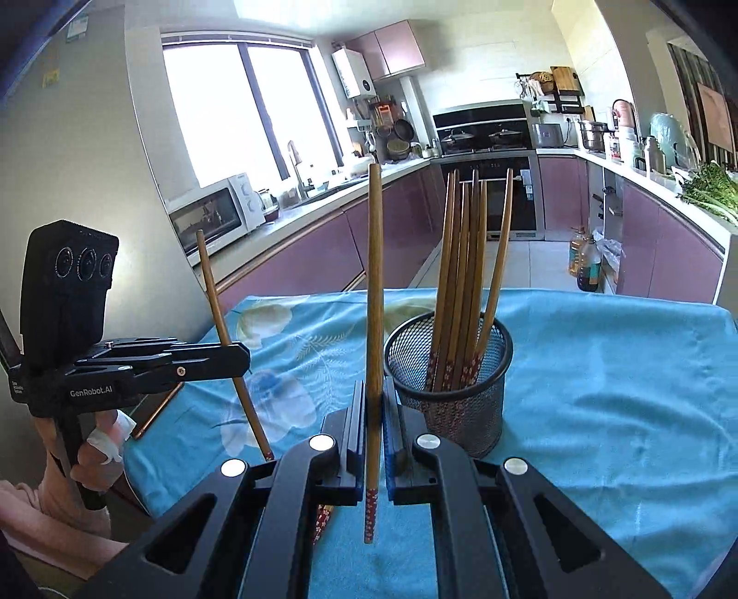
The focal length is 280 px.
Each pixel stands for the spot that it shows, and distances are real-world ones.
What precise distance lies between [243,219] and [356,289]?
58.5 cm

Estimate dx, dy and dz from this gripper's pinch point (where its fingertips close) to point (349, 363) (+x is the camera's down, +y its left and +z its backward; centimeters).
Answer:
(1.9, 2.6, -21.8)

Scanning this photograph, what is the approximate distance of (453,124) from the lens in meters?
2.101

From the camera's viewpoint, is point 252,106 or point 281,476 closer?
point 281,476

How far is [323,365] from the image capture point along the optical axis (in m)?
0.356

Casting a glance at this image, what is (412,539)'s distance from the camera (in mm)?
157

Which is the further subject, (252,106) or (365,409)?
(252,106)

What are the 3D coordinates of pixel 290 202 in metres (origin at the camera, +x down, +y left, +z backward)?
(-0.681, 0.467, -1.513)

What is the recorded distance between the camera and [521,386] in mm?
240

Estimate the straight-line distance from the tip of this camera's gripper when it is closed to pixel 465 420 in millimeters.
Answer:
76

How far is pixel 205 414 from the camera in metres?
0.330

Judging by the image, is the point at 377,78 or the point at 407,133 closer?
the point at 377,78

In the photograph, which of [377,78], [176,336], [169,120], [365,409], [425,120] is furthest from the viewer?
[425,120]

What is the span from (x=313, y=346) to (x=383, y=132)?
8.807ft

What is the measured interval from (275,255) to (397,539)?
878 mm

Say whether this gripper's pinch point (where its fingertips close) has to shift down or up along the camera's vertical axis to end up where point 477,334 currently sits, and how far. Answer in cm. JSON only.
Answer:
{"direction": "up", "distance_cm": 2.5}

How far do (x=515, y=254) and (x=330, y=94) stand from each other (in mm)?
2039

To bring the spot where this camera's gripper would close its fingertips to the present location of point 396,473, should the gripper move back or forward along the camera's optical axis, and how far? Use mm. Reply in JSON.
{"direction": "back", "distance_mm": 58}

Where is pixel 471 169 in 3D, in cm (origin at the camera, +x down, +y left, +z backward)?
(-122.1, -82.2, -197.7)

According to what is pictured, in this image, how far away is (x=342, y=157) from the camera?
2191 mm

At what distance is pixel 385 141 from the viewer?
2.384 metres

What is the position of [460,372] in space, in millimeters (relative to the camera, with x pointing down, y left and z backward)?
(39, -66, -198)

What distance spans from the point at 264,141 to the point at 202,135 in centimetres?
47.2

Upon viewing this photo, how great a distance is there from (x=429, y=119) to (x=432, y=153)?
17.72 inches

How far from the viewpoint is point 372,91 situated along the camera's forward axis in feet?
6.618

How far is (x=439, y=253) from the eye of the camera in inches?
90.36

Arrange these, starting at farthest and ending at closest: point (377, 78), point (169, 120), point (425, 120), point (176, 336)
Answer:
point (425, 120) > point (377, 78) > point (169, 120) > point (176, 336)
